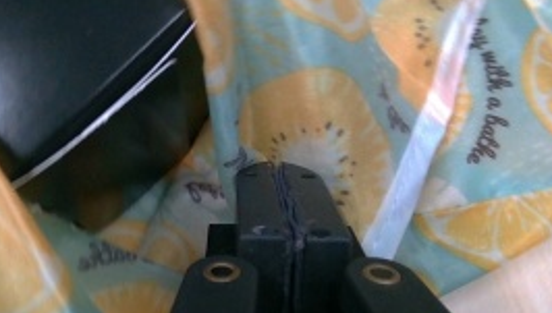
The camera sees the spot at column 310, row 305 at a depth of 7.5 centimeters.
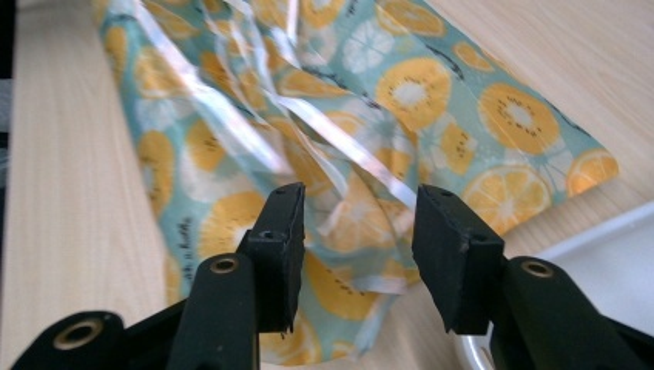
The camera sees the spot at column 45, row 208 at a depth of 23.1 centimeters.
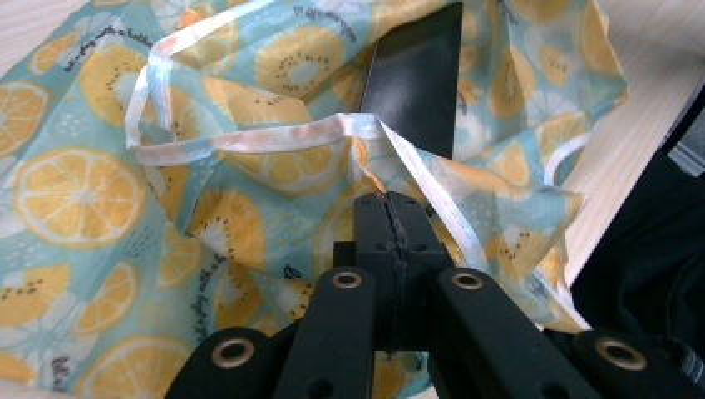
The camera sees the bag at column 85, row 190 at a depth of 17.9 centimeters.
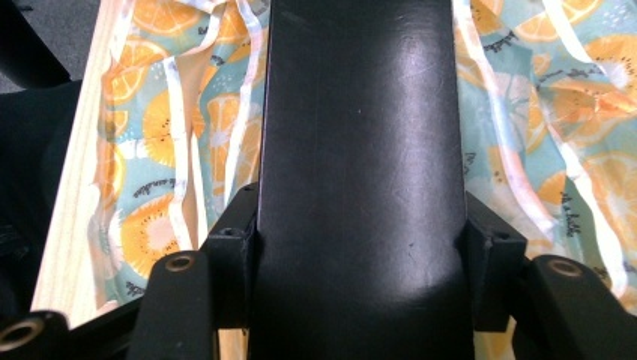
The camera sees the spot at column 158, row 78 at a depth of 20.4 centimeters.
